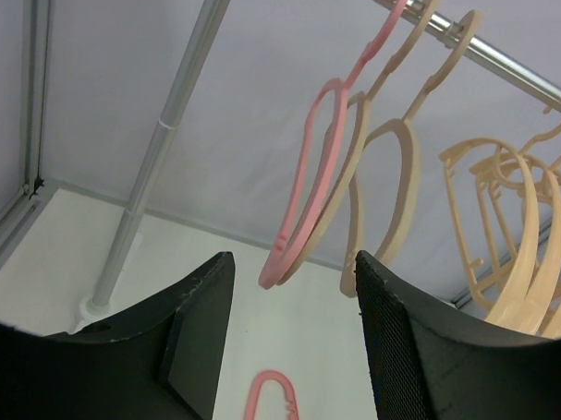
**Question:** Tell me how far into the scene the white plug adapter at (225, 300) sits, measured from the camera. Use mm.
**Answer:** no white plug adapter in view

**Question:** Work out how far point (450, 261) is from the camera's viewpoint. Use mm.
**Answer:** 1008

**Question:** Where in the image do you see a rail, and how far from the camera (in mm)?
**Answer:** (488, 52), 342mm

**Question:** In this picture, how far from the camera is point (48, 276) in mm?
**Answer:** 609

